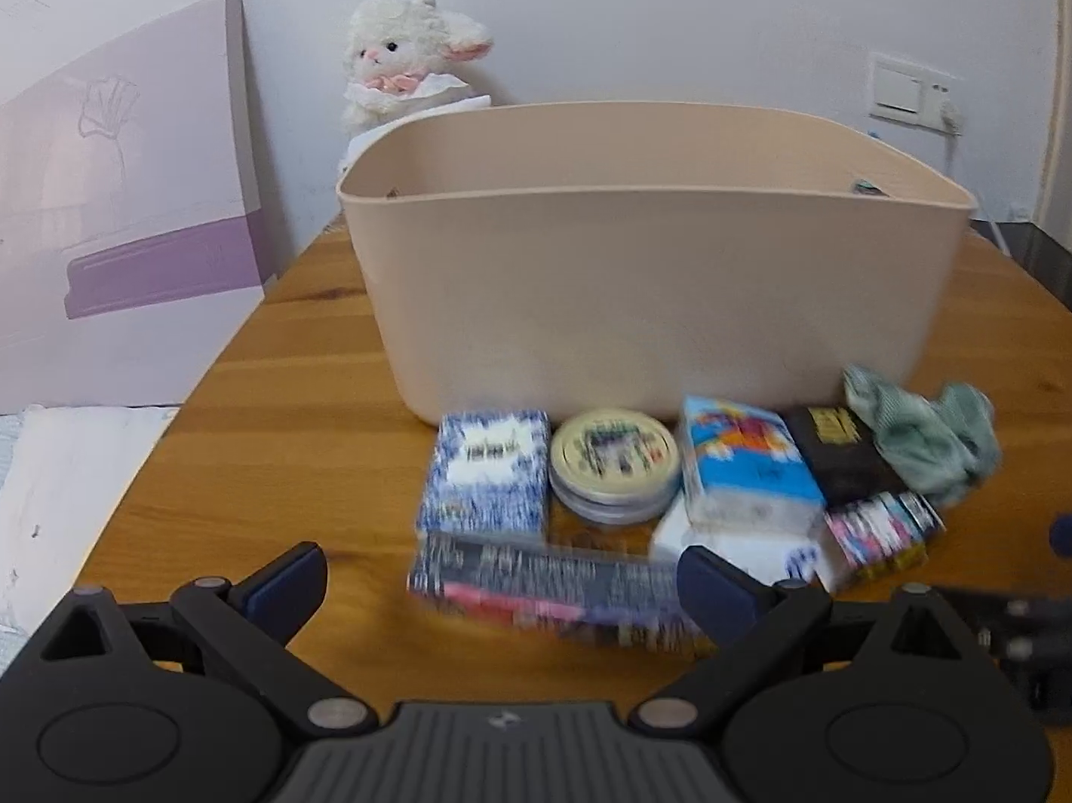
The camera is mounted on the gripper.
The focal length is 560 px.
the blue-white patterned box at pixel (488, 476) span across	4.6 cm
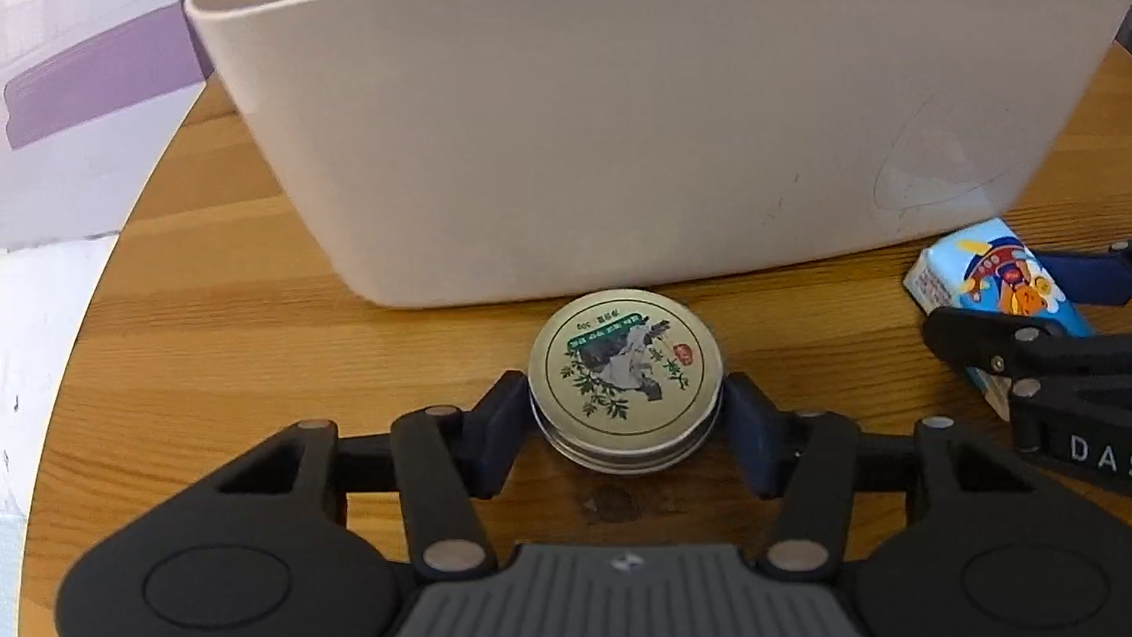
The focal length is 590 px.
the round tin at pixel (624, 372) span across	4.8 cm
